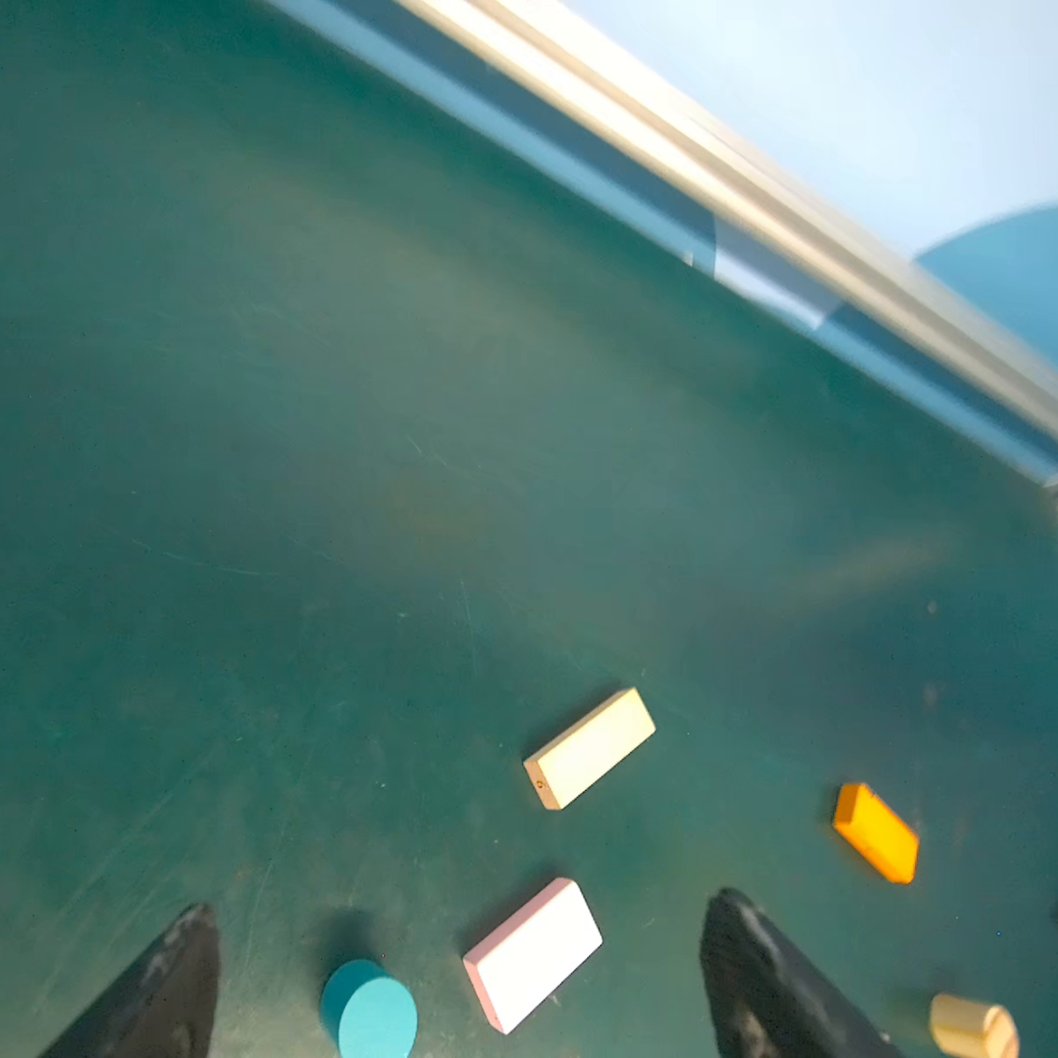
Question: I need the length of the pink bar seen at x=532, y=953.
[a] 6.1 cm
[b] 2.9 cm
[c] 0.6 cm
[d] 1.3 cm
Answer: a

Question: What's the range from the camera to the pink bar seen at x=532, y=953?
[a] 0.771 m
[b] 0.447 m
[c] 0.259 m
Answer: c

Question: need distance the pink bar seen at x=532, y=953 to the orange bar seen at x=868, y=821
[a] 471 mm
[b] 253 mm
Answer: b

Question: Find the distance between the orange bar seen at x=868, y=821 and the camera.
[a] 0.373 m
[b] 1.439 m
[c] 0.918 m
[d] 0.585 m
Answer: a

